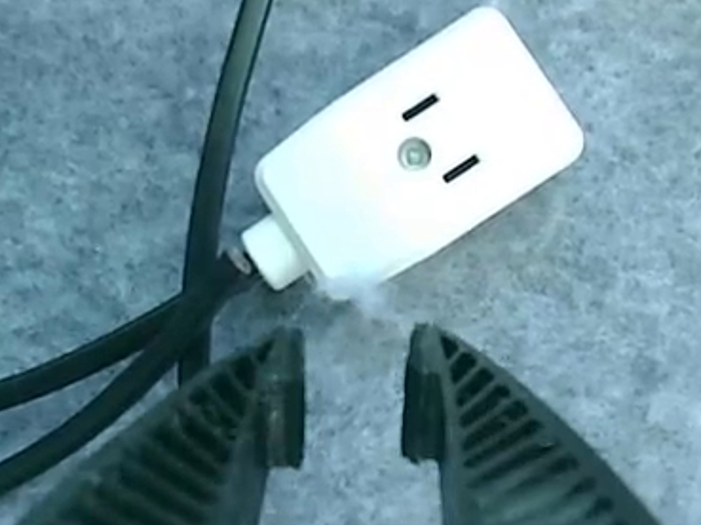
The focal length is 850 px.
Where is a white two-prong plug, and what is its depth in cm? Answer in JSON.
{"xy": [460, 128], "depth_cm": 13.6}
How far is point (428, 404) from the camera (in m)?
0.114
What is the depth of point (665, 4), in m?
0.156
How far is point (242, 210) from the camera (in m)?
0.152
